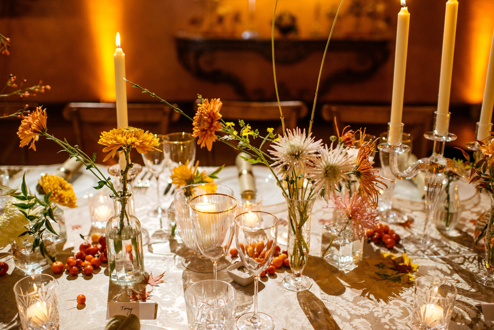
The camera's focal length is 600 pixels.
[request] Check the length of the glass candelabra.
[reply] approx. 292 millimetres
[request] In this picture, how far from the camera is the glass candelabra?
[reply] approx. 1220 millimetres
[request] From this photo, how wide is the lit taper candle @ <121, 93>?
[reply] approx. 19 millimetres
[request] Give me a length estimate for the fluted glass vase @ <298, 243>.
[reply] approx. 162 millimetres
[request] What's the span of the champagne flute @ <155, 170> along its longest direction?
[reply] approx. 210 millimetres
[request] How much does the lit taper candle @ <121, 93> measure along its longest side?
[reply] approx. 267 millimetres
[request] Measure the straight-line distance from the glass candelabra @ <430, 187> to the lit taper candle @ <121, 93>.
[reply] approx. 647 millimetres
